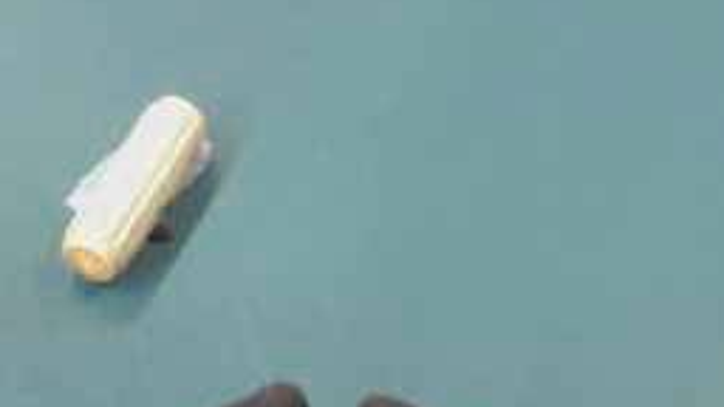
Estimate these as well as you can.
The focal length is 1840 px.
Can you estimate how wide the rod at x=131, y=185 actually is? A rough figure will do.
1 cm
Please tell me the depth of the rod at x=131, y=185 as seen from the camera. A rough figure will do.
23 cm
